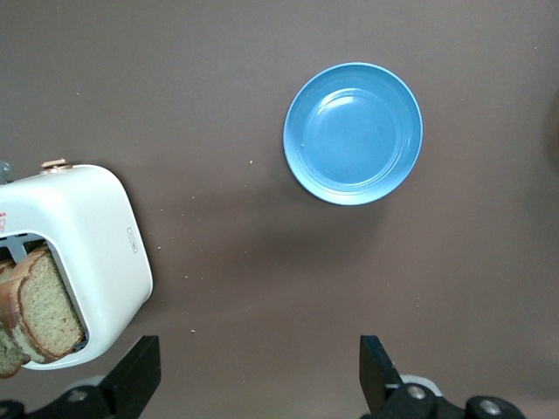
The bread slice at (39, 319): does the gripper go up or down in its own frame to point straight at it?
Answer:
down
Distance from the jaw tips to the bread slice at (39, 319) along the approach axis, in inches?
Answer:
approx. 6.3 in
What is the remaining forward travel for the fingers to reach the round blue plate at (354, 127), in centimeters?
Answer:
approx. 34.3 cm
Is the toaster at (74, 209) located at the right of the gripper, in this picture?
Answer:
no
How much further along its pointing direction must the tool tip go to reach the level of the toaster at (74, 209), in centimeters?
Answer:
approx. 21.4 cm
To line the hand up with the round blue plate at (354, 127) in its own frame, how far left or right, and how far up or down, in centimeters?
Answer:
right by 11.4 cm / up by 15.8 cm
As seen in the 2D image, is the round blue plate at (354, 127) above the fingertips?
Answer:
yes
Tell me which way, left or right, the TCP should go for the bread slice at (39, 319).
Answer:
left
